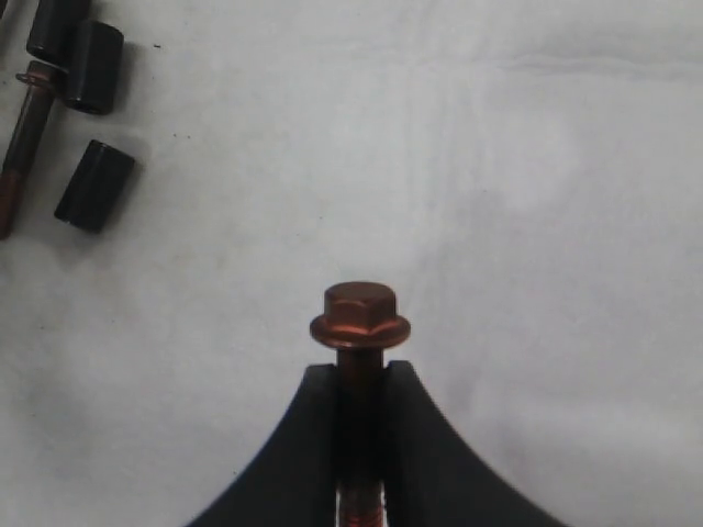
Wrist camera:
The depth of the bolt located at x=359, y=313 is 10 centimetres.
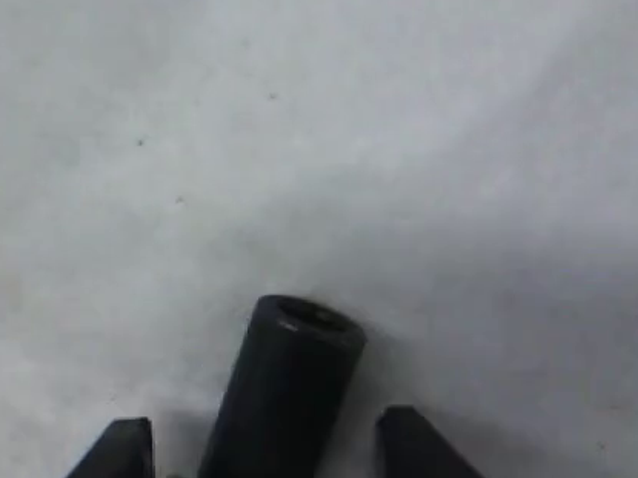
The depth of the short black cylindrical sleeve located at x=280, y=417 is 12 centimetres.
